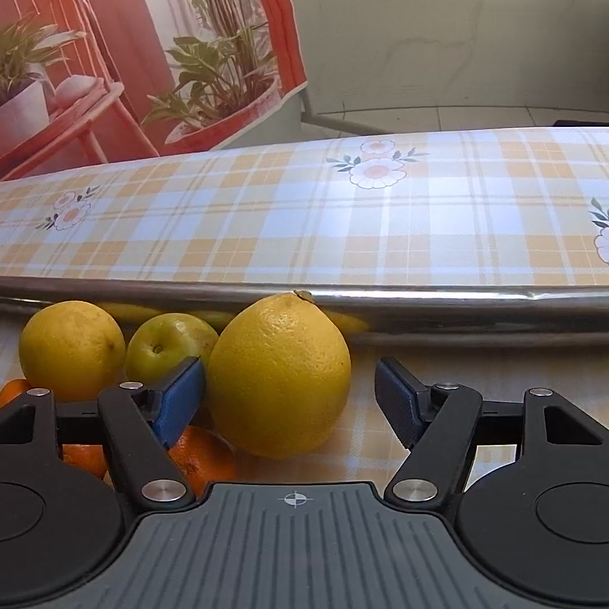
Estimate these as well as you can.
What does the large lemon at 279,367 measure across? About 46 millimetres, judging by the image.
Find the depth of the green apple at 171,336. That's 174 millimetres.
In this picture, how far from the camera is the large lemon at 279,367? Estimated at 125 millimetres.
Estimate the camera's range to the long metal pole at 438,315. The long metal pole at 438,315 sits about 171 millimetres away.
